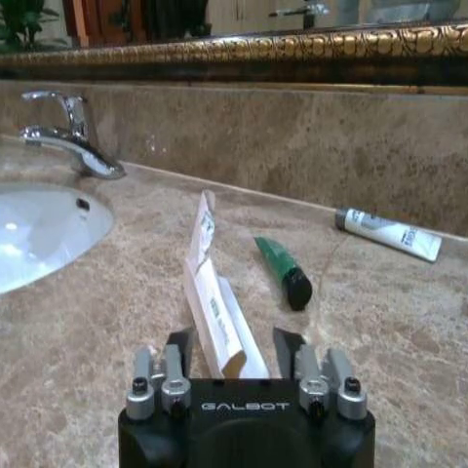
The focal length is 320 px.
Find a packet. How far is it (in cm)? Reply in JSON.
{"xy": [213, 301], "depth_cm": 22.7}
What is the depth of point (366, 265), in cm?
33.6
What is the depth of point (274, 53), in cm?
43.5
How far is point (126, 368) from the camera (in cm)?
23.8
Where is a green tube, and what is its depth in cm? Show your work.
Position in the image: (279, 268)
Edge pixels: (270, 239), (306, 305)
Apparent size = √((306 - 270)² + (305 - 239)²) = 75 px
True size ≈ 7.6 cm
Distance from the camera = focal length · true size / apparent size = 320 · 7.6 / 75 = 32.4 cm
